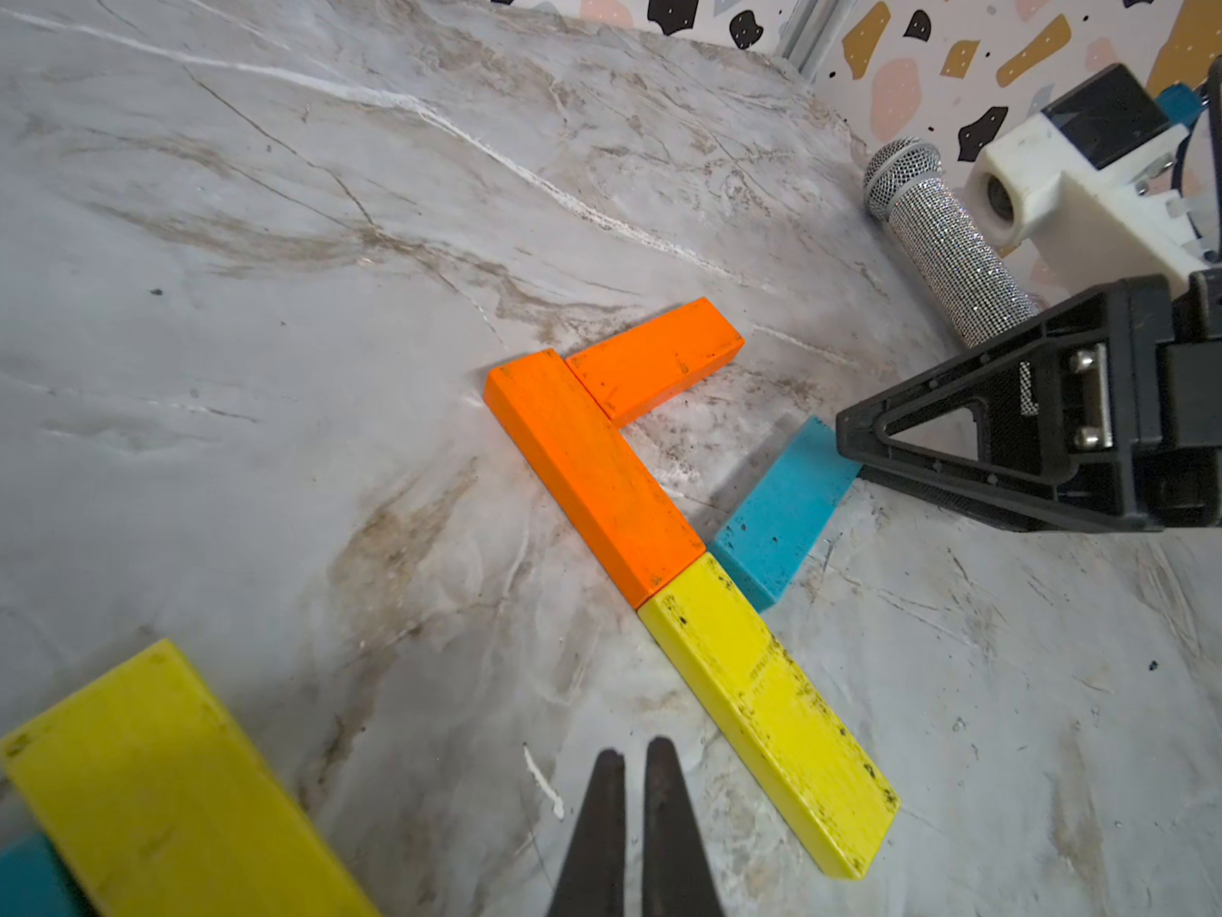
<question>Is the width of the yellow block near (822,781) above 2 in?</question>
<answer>no</answer>
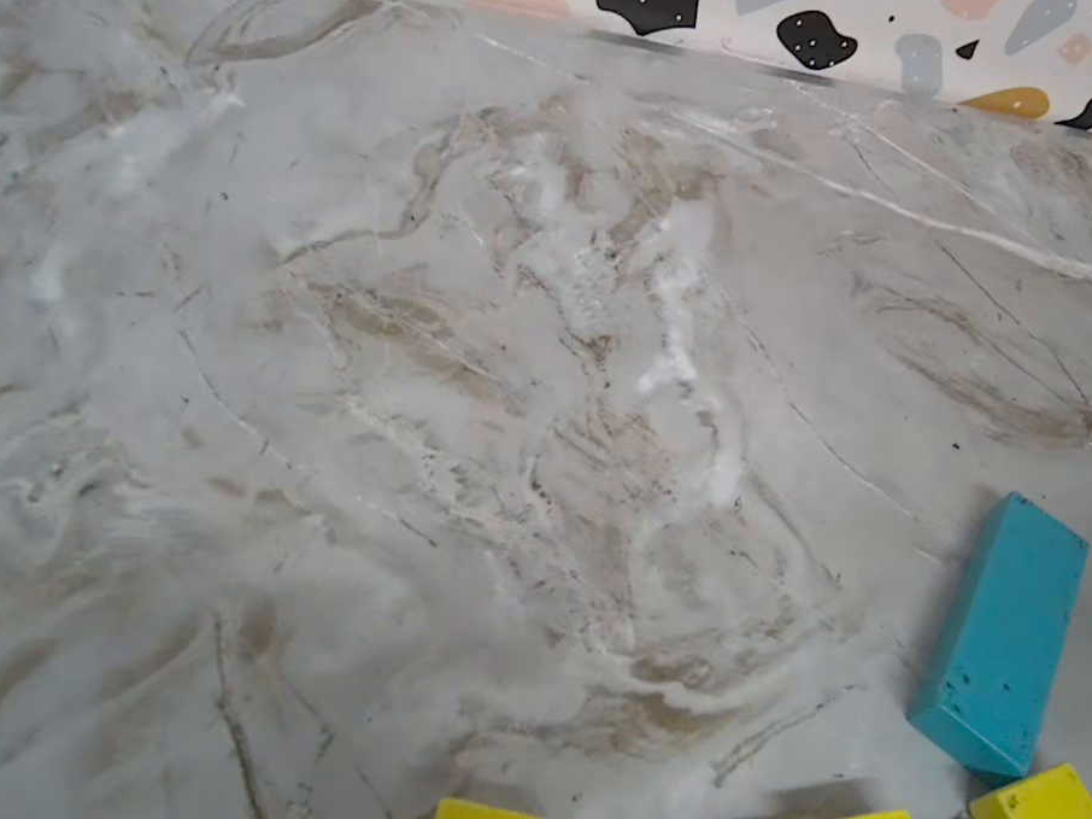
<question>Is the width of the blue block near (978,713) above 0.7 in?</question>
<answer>yes</answer>
